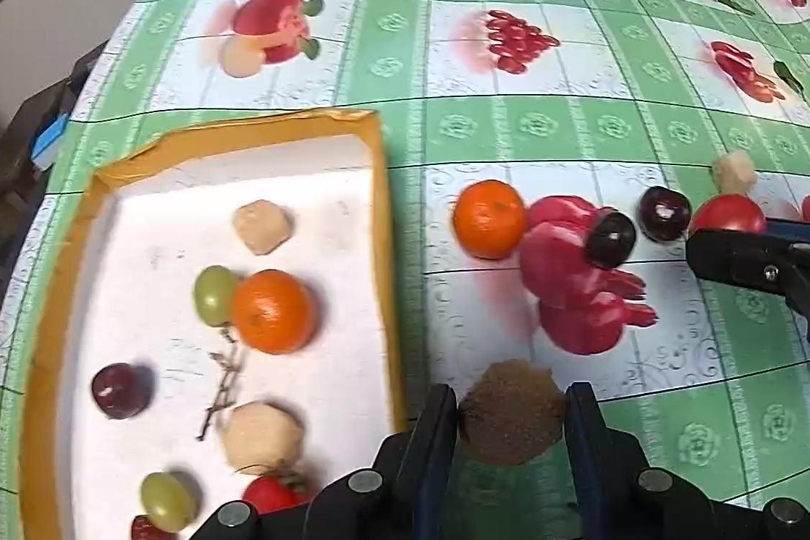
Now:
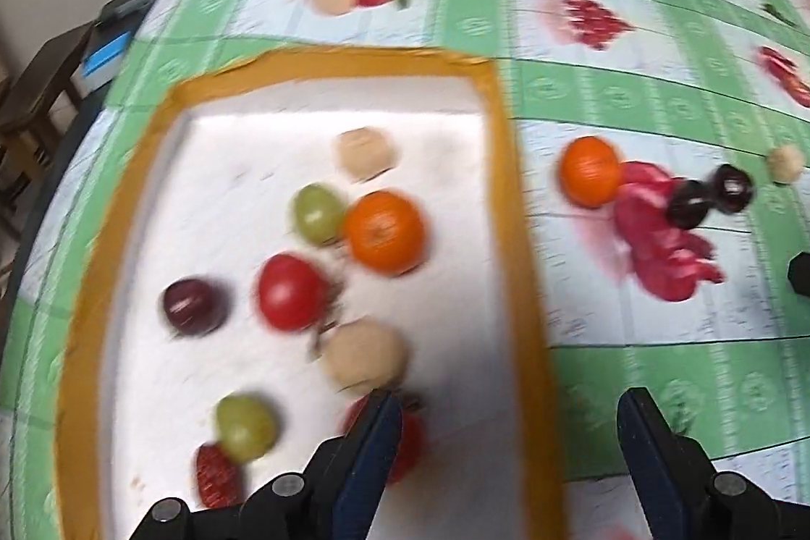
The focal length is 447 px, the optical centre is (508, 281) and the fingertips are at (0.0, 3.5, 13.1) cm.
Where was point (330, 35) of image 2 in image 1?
[239, 99]
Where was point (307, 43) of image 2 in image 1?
[216, 113]
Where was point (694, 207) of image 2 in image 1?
[613, 243]
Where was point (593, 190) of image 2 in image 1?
[488, 241]
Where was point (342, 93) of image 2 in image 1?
[242, 163]
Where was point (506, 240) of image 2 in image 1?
[383, 313]
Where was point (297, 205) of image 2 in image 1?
[195, 290]
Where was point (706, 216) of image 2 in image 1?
[634, 250]
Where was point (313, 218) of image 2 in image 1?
[210, 302]
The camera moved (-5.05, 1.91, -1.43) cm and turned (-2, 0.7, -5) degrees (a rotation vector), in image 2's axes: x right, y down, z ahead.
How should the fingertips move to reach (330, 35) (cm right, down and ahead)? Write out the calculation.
Match in image 1: (239, 99)
Lens distortion: too large to triangulate
Depth by eye ~ 24.6 cm
Right of the camera ~ -11.8 cm
Down from the camera ~ -16.3 cm
Offset = (right, down, depth) - fingertips = (-11.8, -16.3, 24.6) - (0.0, 3.5, 13.1) = (-11.8, -19.8, 11.5) cm
Between the fingers? no
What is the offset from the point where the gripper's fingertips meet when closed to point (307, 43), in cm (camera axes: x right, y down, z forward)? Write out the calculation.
Match in image 1: (216, 113)
Lens distortion: too large to triangulate
Depth by eye ~ 23.9 cm
Right of the camera ~ -13.1 cm
Down from the camera ~ -15.5 cm
Offset = (right, down, depth) - fingertips = (-13.1, -15.5, 23.9) - (0.0, 3.5, 13.1) = (-13.1, -19.0, 10.8) cm
Between the fingers? no
